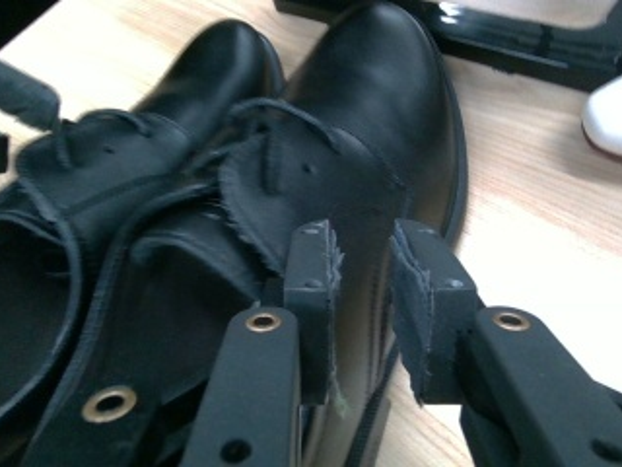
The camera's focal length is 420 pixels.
Checking: how far is point x=584, y=222 from my camera right now?
Answer:
181 mm
Depth estimate for point x=345, y=45, please.
Answer:
202 mm
Is it the case that point x=162, y=411 is closer to the camera than point x=166, y=61?
Answer:
yep
Which of point x=267, y=154 and point x=385, y=55 is the camera farther from?
Answer:
point x=385, y=55
How far does point x=117, y=24 lie from the point of view of this shot?
Answer:
414 mm
